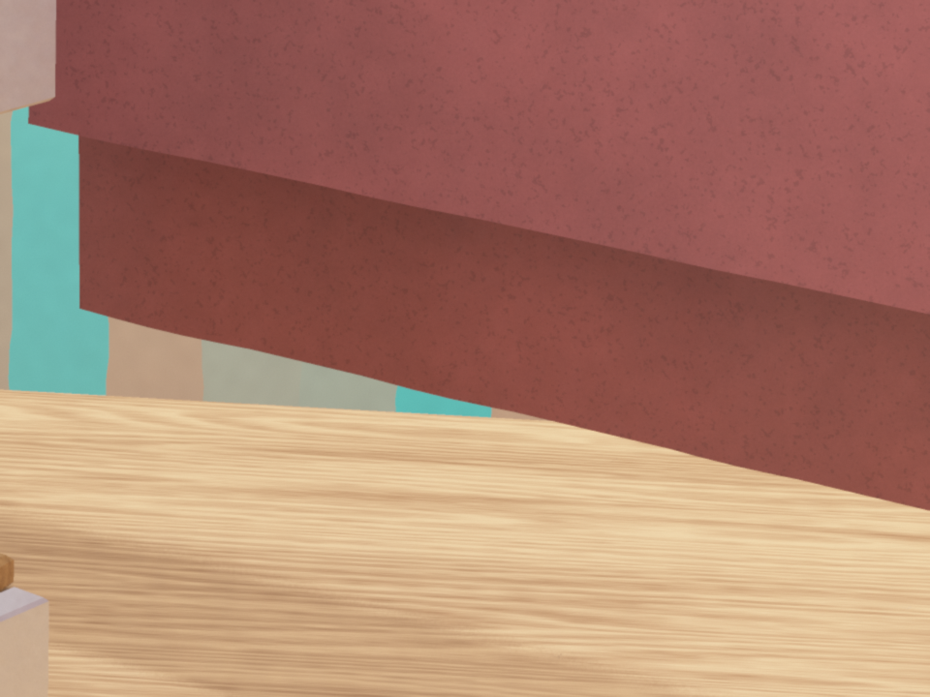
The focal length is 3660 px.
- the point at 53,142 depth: 1.601 m.
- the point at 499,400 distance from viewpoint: 1.031 m.
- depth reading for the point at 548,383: 1.022 m.
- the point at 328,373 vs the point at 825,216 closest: The point at 825,216.
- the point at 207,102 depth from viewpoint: 1.021 m.
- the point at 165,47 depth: 1.022 m.
